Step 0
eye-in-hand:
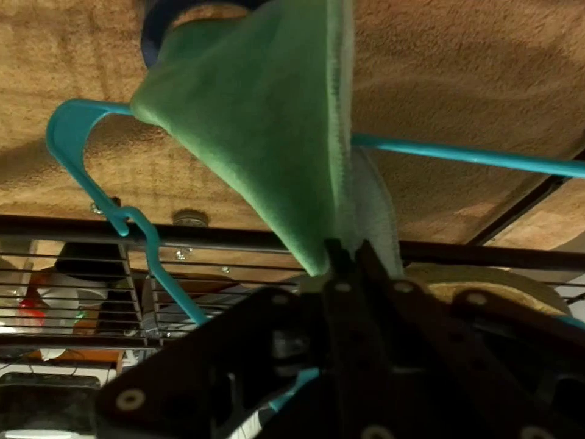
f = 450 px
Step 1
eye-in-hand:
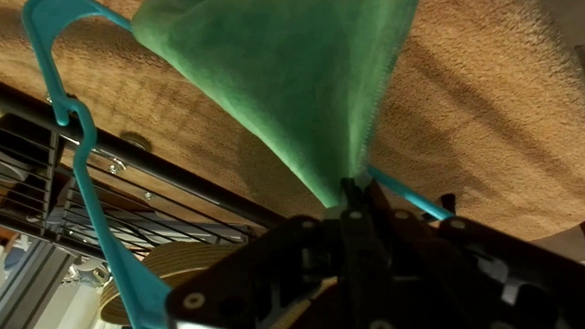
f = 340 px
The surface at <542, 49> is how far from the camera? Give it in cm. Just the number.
26.4

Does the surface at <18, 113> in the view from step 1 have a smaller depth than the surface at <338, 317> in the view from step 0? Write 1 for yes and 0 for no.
0

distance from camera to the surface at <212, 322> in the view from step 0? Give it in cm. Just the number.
10.9

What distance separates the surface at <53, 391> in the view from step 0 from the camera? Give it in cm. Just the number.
118.0

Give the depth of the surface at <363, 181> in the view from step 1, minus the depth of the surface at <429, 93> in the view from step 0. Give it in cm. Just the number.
-21.2

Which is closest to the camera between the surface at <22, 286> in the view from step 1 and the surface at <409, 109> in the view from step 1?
surface at <409, 109> in the view from step 1

